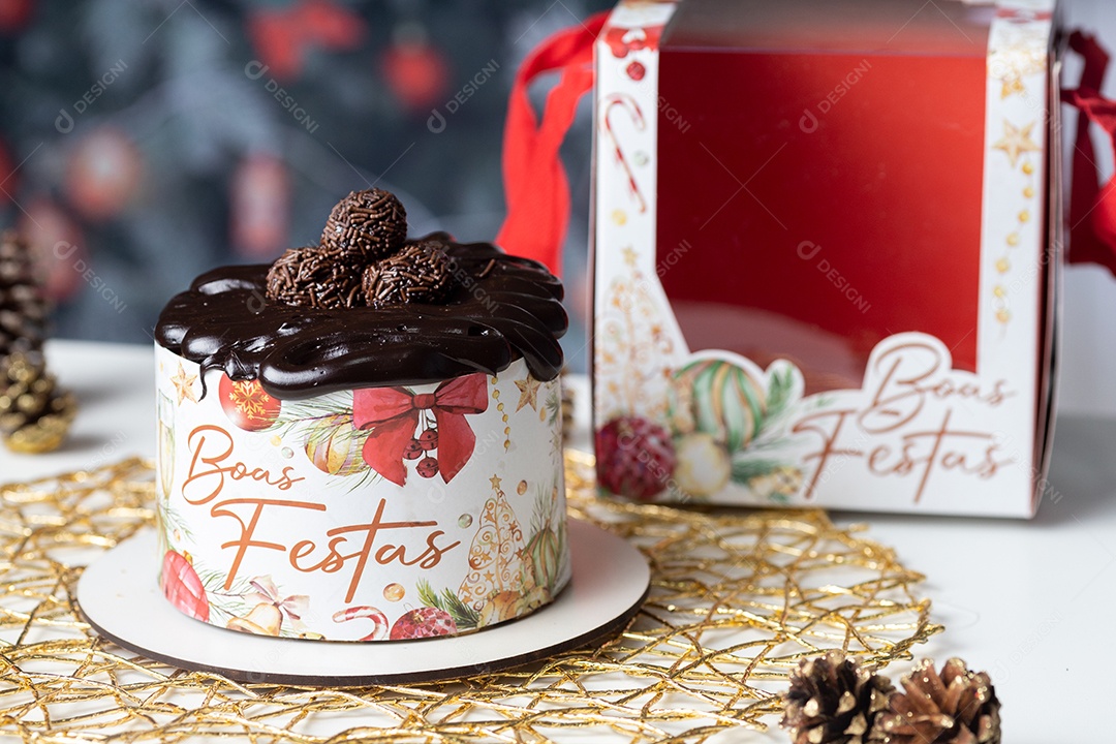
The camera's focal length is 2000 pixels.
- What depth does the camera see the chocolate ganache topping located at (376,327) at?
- Roughly 54.9 centimeters from the viewpoint.
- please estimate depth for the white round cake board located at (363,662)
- The camera is 54.2 centimeters from the white round cake board located at (363,662).
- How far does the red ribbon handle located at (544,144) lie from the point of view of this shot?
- Roughly 69.6 centimeters.
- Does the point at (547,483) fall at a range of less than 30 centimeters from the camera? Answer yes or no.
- no
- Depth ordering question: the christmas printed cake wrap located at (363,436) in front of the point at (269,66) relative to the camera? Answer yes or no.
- yes
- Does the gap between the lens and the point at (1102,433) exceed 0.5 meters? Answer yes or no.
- yes
